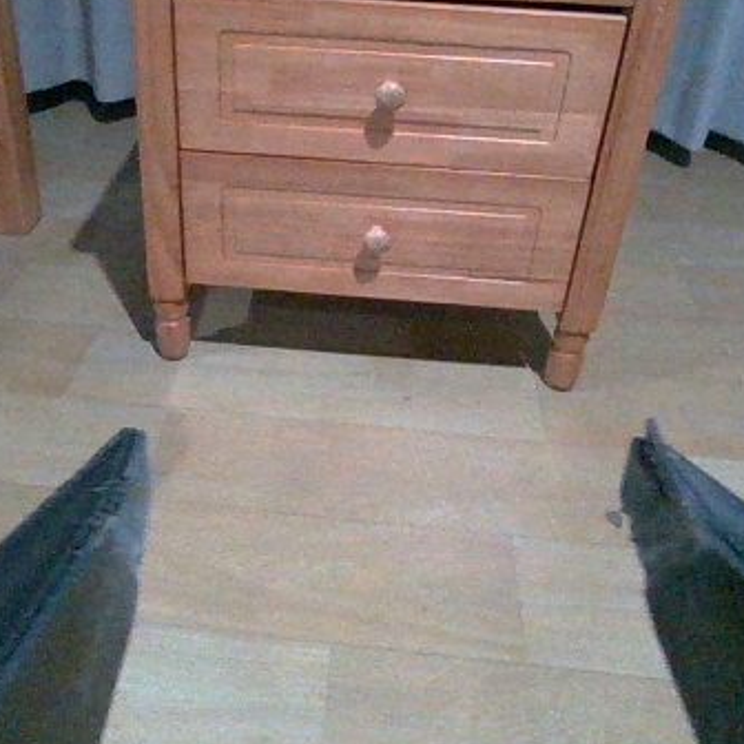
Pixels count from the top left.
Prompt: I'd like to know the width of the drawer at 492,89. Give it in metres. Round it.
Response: about 0.14 metres

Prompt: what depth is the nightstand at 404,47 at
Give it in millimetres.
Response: about 739 millimetres

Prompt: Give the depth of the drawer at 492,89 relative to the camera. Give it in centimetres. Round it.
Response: about 75 centimetres

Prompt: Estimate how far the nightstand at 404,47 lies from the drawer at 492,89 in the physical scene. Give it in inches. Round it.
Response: about 3 inches

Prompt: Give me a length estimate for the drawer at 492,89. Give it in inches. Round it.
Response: about 14 inches

